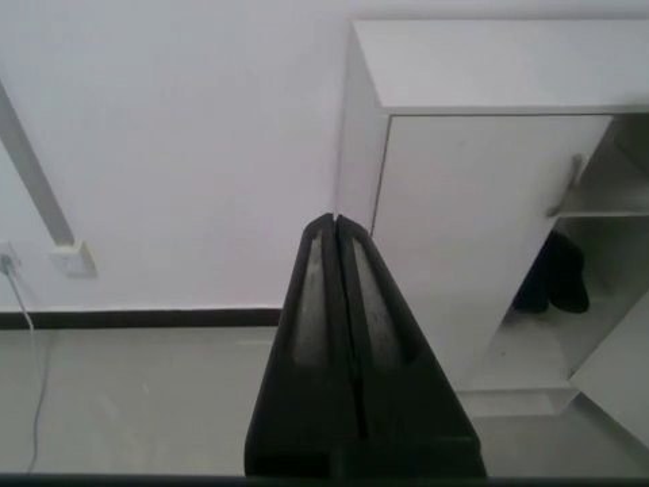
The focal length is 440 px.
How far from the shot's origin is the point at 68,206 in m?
0.823

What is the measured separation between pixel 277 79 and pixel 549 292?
23.57 inches

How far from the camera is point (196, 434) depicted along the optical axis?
3.072 ft

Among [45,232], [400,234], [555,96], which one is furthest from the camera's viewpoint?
[45,232]

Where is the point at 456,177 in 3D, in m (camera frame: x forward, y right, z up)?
(0.492, 0.142, 0.071)

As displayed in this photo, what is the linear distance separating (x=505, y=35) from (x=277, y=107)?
0.337 metres

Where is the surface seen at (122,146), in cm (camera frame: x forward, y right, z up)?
(74.3, -34.8, 16.6)

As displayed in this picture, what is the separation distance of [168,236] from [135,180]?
14.4cm

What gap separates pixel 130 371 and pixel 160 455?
21.9 centimetres

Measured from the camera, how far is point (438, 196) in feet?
1.668

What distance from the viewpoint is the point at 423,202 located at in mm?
510

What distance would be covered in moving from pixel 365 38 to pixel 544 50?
20.7 cm

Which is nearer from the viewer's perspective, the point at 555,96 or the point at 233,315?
the point at 555,96

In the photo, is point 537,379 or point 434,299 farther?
point 537,379

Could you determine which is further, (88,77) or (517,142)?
(88,77)

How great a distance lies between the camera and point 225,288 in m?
1.027

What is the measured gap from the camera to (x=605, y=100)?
452 mm

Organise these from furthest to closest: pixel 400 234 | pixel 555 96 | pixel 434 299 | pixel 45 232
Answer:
1. pixel 45 232
2. pixel 434 299
3. pixel 400 234
4. pixel 555 96

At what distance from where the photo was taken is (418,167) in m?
0.474

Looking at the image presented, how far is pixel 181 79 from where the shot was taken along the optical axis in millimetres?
672

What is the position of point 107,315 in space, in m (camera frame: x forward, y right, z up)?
(1.057, -0.535, -0.178)

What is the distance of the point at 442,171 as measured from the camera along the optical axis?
0.483 metres

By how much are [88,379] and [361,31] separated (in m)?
0.950
